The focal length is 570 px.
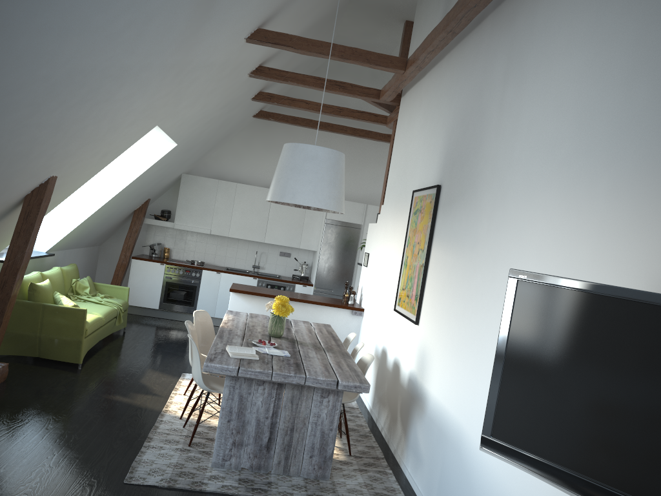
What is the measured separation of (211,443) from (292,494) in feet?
3.05

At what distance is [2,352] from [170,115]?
9.64ft

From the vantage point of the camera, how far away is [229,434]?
4.01 m

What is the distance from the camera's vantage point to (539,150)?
3092 millimetres

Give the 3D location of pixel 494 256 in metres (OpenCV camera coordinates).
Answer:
(0.99, 0.05, 3.46)

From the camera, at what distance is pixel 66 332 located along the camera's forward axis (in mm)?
5786

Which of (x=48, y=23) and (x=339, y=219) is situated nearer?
(x=48, y=23)

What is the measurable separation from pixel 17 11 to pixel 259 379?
2585mm

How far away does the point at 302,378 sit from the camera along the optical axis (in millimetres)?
3852

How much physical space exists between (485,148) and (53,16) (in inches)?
107

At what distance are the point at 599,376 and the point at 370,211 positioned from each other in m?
7.83

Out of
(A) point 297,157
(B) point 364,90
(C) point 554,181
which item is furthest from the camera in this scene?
(B) point 364,90

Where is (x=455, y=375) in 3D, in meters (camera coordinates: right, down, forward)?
(0.83, 0.84, 3.78)

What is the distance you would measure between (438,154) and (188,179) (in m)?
5.48

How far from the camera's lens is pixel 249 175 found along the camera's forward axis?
9948 mm

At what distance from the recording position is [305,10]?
246 inches

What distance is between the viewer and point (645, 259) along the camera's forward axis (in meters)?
2.11

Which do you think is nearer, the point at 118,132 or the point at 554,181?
the point at 554,181

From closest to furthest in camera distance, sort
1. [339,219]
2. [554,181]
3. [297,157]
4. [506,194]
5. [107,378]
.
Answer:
[554,181] → [506,194] → [297,157] → [107,378] → [339,219]

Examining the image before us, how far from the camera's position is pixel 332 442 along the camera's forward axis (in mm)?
4099

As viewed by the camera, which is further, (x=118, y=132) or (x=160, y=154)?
(x=160, y=154)

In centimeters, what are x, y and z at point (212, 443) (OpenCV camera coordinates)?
(-92, 151, 443)

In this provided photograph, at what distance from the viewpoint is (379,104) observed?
24.2 ft
